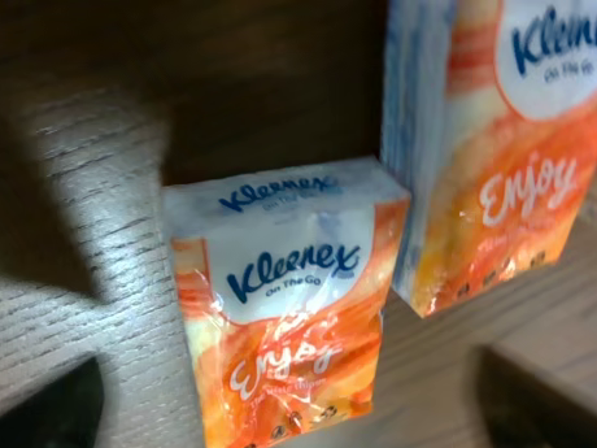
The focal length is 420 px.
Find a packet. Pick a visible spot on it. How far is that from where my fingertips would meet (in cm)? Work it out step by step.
Where the fingertips would meet: at (280, 386), depth ~ 9.5 cm
Packet: at (283, 234), depth ~ 7.9 cm
Ahead = object depth - fingertip depth = 7.9 - 9.5 = -1.6 cm
Right of the fingertips ~ 0.1 cm
Down from the fingertips ~ -3.4 cm
Straight-line distance = sqrt(ahead**2 + right**2 + down**2) = sqrt((-1.6)**2 + 0.1**2 + (-3.4)**2) = 3.8 cm
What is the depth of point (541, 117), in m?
0.083
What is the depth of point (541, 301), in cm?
17.9
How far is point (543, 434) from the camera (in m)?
0.065
